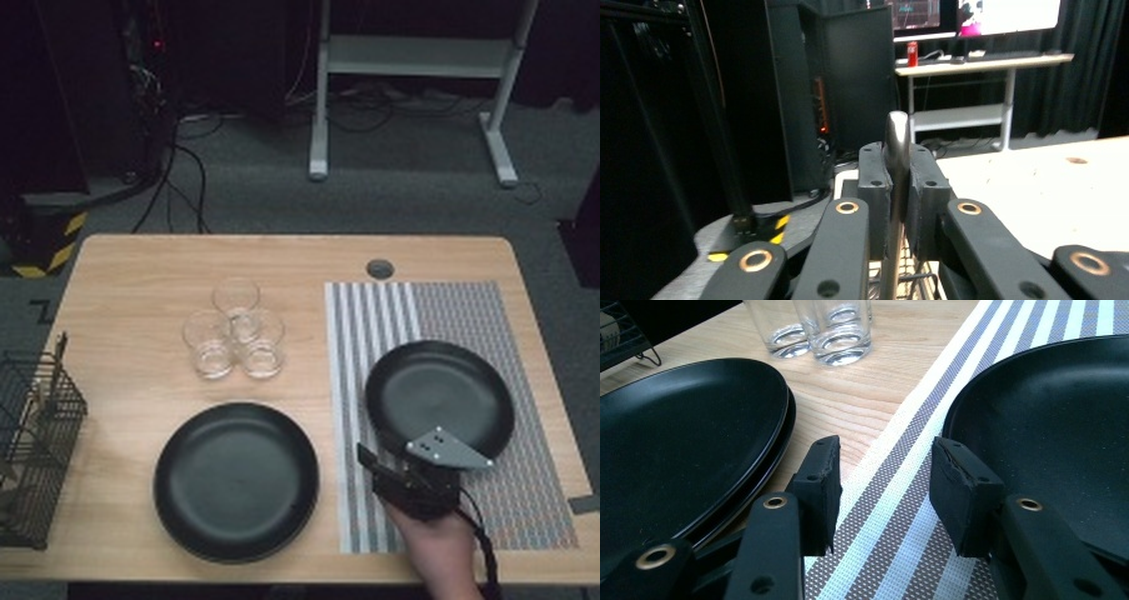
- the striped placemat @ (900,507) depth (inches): 5.9
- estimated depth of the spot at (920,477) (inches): 6.3
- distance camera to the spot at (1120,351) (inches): 6.8
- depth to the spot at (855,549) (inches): 5.4
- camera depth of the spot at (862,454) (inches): 7.2
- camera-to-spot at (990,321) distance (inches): 11.3
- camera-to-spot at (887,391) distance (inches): 9.0
